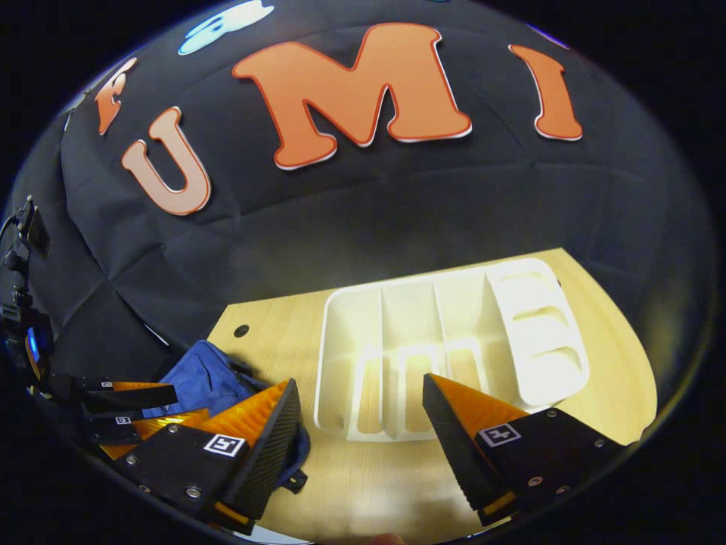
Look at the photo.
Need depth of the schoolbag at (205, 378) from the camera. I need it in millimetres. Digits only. 387
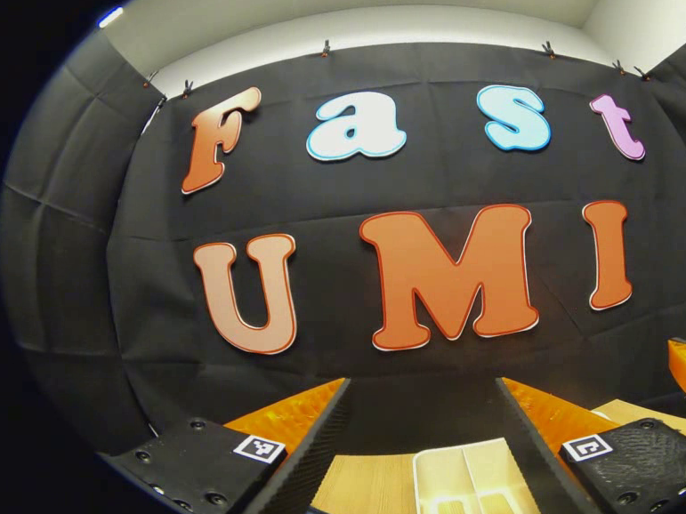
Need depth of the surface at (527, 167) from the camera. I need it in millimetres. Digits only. 435
